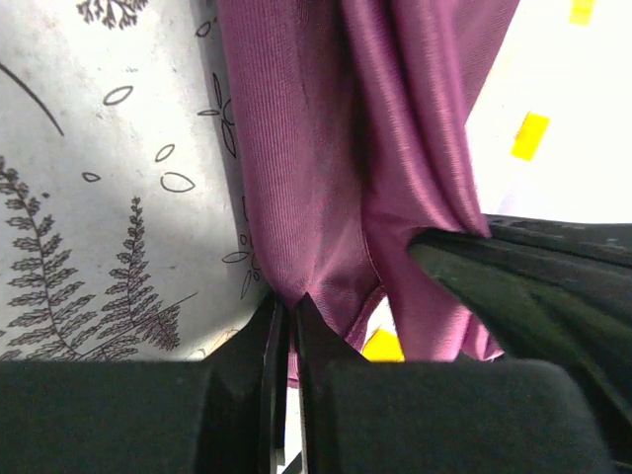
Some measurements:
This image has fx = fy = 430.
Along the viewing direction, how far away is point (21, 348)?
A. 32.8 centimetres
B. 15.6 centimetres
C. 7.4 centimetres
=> C
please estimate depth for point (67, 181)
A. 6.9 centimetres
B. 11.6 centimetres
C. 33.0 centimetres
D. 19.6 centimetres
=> A
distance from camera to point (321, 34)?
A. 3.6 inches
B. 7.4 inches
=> A
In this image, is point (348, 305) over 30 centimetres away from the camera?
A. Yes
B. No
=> B
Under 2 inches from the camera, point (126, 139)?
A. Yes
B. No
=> B
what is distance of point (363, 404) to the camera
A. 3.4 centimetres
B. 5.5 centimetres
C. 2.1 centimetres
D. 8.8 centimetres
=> A
